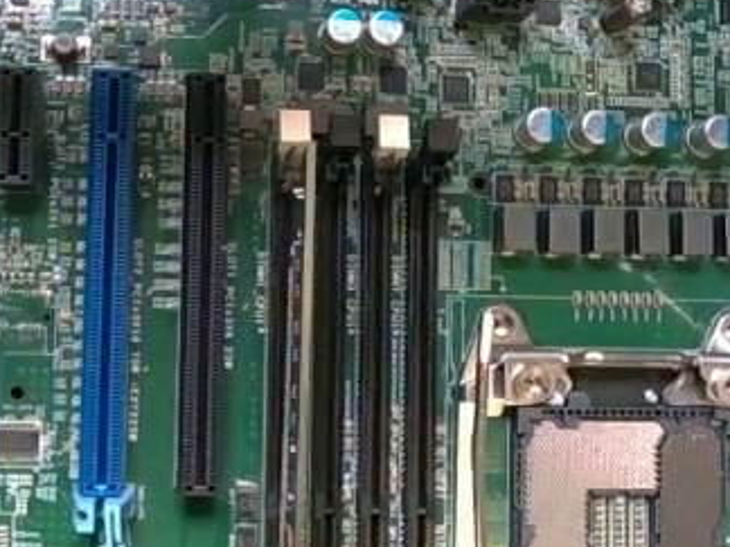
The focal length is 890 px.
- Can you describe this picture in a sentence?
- It is a close view from above of a green computer motherboard, with a blue slot and black slots on the left, memory slots in the middle and a metal-framed CPU socket at the lower right.
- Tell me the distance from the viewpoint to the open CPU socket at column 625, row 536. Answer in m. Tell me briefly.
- Estimated at 0.212m.
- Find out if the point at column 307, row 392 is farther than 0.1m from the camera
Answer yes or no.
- Yes
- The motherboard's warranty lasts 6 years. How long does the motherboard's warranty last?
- The motherboard's warranty lasts 6 years.
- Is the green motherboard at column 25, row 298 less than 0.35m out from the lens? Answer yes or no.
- Yes
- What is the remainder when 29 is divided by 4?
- The remainder is 1.
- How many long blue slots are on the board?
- There is one long blue slot.
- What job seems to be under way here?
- It looks like a computer motherboard is being assembled or serviced, perhaps to fit or remove memory.
